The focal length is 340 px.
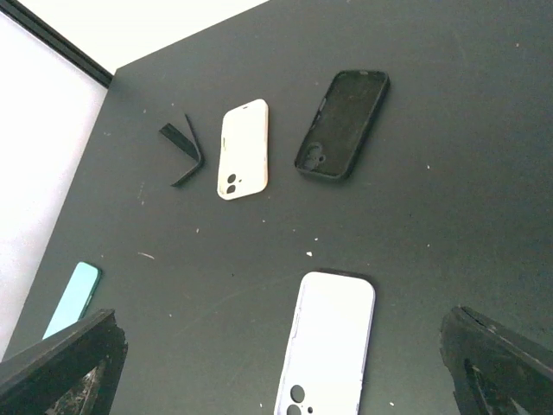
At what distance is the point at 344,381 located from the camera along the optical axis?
0.306 metres

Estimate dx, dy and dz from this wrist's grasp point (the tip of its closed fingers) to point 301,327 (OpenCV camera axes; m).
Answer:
(0.027, 0.088, 0.249)

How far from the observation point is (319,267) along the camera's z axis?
14.36 inches

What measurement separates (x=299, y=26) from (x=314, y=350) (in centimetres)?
47.8

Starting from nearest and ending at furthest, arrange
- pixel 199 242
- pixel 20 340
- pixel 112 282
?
pixel 199 242 → pixel 112 282 → pixel 20 340

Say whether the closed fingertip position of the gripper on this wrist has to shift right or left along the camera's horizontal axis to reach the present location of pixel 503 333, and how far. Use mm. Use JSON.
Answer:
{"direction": "right", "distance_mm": 48}

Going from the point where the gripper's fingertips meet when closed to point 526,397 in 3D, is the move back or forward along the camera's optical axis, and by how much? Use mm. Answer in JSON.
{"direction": "back", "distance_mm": 32}

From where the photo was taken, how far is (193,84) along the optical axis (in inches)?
24.94

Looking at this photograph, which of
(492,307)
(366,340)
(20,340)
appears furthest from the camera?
(20,340)

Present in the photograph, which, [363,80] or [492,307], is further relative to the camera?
[363,80]

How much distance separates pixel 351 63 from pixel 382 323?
1.093ft

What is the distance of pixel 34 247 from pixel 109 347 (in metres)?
0.796

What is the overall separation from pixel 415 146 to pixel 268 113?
221 millimetres

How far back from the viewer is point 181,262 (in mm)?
474

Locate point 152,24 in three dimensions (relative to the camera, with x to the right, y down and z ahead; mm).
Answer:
(-256, -391, 711)

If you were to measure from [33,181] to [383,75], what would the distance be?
0.738 metres

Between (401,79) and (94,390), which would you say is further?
(401,79)

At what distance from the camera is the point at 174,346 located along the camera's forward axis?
0.425 m

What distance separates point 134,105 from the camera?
28.54 inches

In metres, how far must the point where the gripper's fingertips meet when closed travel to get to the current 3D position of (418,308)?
0.249

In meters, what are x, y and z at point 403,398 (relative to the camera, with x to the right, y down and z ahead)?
(0.110, 0.159, 0.281)

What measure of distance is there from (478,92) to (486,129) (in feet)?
0.149

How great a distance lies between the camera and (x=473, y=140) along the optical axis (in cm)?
33.2

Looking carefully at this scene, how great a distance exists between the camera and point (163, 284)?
1.562 feet

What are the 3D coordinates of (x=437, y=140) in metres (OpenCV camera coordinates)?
(0.172, -0.071, 0.351)

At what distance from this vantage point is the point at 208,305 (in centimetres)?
42.1

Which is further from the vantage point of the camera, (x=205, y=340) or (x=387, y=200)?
(x=205, y=340)
